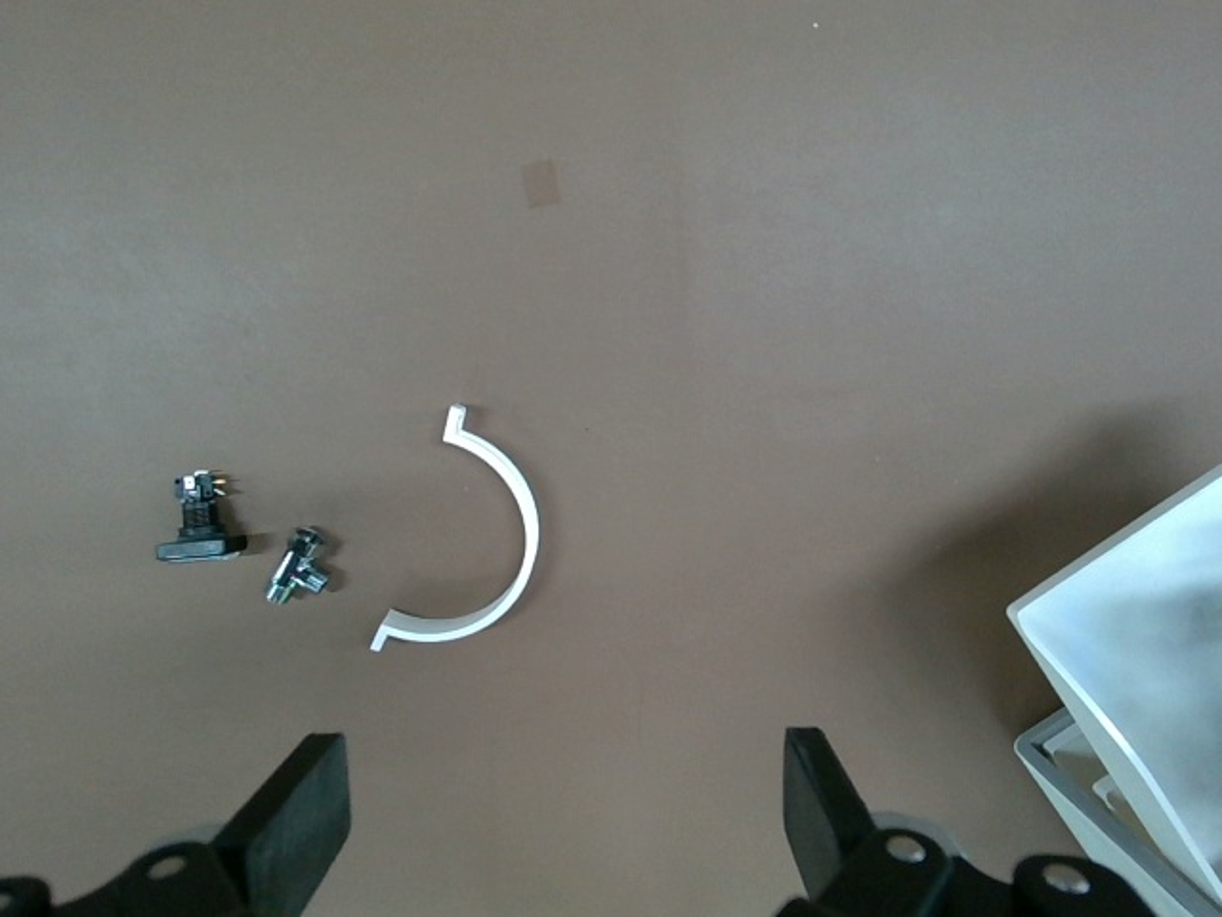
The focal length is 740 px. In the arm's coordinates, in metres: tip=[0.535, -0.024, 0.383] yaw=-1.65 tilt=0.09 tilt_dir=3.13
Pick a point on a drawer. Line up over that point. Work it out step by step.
Drawer: at (1146, 631)
Where the gripper would land: (599, 454)
Error right in the picture ~ 0.323 m
Error up in the picture ~ -0.090 m
Picture right, in the arm's axes = (cos(yaw), sin(yaw)) = (cos(-1.65), sin(-1.65)) = (-0.079, -0.997)
Picture up, in the arm's axes = (-sin(yaw), cos(yaw)) = (0.997, -0.079)
Move = error right * picture right + error up * picture up = 0.323 * (-0.079, -0.997) + (-0.090) * (0.997, -0.079) = (-0.115, -0.315) m
Goal = tip + move = (0.535, -0.024) + (-0.115, -0.315) = (0.420, -0.339) m
Distance to move = sqrt((-0.115)**2 + (-0.315)**2) = 0.335 m
Lined up before moving (within 0.02 m)? 0.335 >= 0.02, so no
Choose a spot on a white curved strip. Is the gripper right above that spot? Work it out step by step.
White curved strip: at (529, 541)
Where the gripper would land: (599, 454)
Error right in the picture ~ -0.054 m
Error up in the picture ~ -0.063 m
Picture right, in the arm's axes = (cos(yaw), sin(yaw)) = (cos(-1.65), sin(-1.65)) = (-0.079, -0.997)
Picture up, in the arm's axes = (-sin(yaw), cos(yaw)) = (0.997, -0.079)
Move = error right * picture right + error up * picture up = -0.054 * (-0.079, -0.997) + (-0.063) * (0.997, -0.079) = (-0.059, 0.059) m
Goal = tip + move = (0.535, -0.024) + (-0.059, 0.059) = (0.476, 0.035) m
Distance to move = sqrt((-0.059)**2 + 0.059**2) = 0.083 m
Lined up (within 0.02 m)? 0.083 >= 0.02, so no
